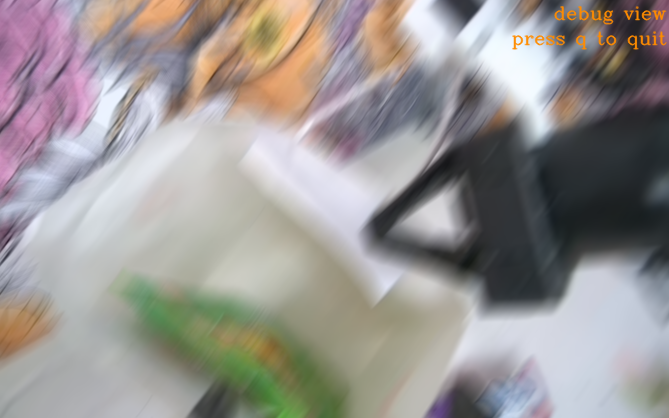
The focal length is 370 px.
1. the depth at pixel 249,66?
0.488 metres.
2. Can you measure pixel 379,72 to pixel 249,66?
0.257 metres.
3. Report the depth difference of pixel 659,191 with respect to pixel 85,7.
-0.224 metres.
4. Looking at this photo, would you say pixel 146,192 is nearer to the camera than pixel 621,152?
No.
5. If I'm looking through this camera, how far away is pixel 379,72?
0.650 metres.
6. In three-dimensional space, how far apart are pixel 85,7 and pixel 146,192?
0.220 metres.
